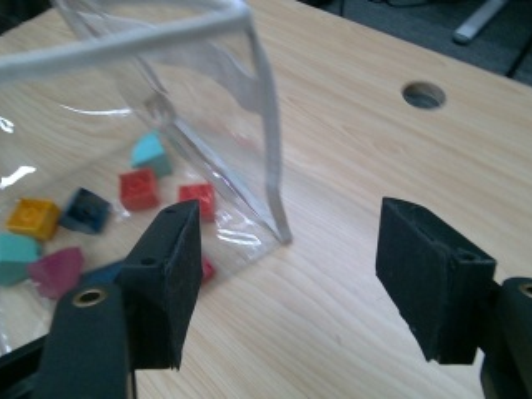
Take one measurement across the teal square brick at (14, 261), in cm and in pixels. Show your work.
Real size ≈ 4.1 cm
Opposite edges: (14, 282), (16, 234)
Size in pixels = √((16 - 14)² + (282 - 234)²) = 48 px
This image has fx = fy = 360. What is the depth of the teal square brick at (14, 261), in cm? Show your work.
Distance from the camera = focal length × real size / size in pixels = 360 × 4.1 / 48 = 30.7 cm
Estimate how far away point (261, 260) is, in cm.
31.3
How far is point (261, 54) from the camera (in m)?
0.18
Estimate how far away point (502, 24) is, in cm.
152.5
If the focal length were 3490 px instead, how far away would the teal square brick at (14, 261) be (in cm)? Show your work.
Distance from the camera = focal length × real size / size in pixels = 3490 × 4.1 / 48 = 298.1 cm
